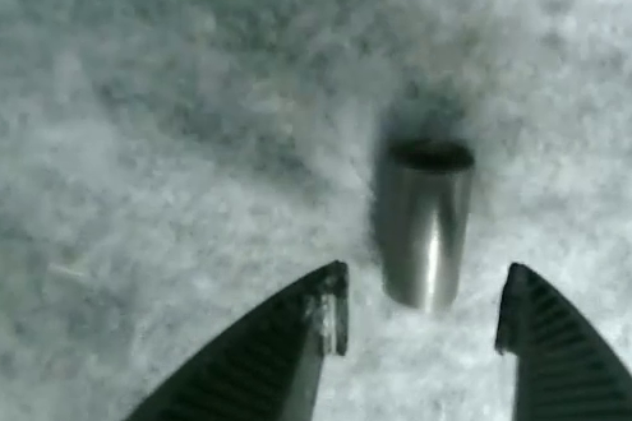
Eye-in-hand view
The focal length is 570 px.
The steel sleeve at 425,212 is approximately 2 centimetres in width.
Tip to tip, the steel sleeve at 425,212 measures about 4 centimetres.
